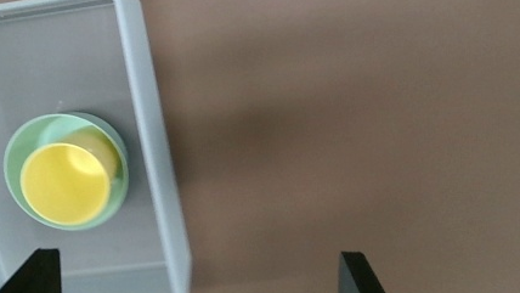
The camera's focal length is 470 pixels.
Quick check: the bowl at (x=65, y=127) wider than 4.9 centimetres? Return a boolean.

True

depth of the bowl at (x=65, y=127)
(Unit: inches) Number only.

18.5

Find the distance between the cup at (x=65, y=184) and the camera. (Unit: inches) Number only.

16.9

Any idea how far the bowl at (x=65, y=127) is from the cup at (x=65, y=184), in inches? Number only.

2.6

